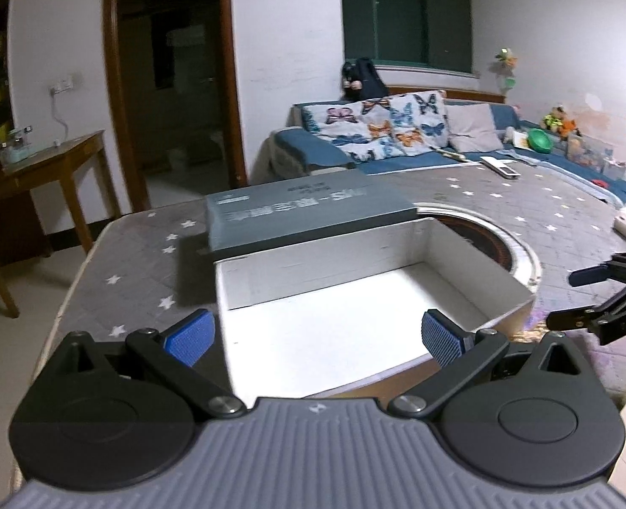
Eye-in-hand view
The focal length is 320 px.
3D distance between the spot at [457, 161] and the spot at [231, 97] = 1.57 meters
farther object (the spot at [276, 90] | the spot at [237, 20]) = the spot at [276, 90]
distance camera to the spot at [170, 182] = 2.92 meters
